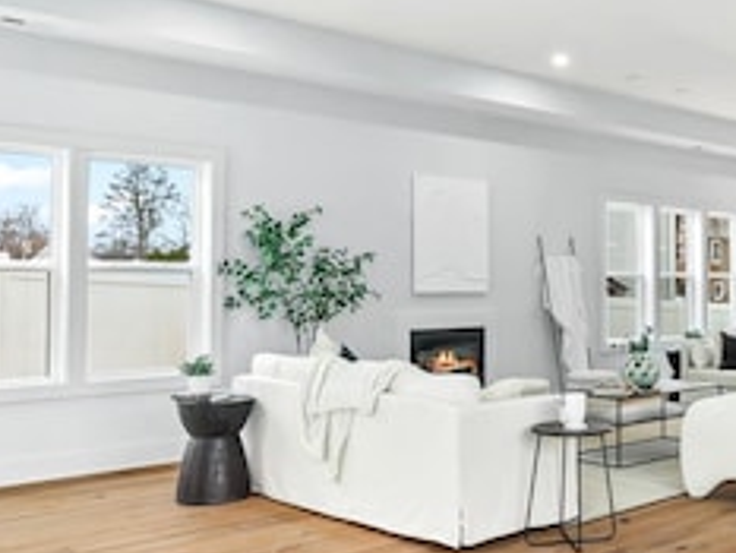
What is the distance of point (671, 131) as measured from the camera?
866cm

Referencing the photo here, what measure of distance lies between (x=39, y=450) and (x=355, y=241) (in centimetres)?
247

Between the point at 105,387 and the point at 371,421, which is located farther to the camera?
the point at 105,387

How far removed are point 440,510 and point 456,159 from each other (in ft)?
13.5

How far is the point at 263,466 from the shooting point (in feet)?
19.0

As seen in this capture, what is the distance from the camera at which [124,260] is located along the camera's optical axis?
668 cm

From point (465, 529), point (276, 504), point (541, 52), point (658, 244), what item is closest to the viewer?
point (465, 529)

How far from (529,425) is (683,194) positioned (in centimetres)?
606

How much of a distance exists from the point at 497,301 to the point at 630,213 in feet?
6.94

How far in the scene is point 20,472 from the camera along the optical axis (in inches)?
245

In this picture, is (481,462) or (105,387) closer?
(481,462)

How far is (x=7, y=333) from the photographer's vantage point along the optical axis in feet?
21.4

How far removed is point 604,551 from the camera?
165 inches

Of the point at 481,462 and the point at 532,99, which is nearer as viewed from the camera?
the point at 481,462

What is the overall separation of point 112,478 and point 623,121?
16.4ft

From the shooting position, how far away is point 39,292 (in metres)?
6.54

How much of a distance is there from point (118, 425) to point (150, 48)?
235cm

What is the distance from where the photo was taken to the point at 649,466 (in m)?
5.97

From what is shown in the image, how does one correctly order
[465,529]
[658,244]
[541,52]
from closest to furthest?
[465,529] < [541,52] < [658,244]

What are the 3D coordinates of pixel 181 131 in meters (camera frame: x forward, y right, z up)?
(6.70, -1.15, 0.96)

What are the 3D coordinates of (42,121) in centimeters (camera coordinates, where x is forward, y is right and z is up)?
(628, -184, 93)

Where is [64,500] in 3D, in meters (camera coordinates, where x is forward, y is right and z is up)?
(5.88, -1.60, -1.25)

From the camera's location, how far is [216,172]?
680 cm
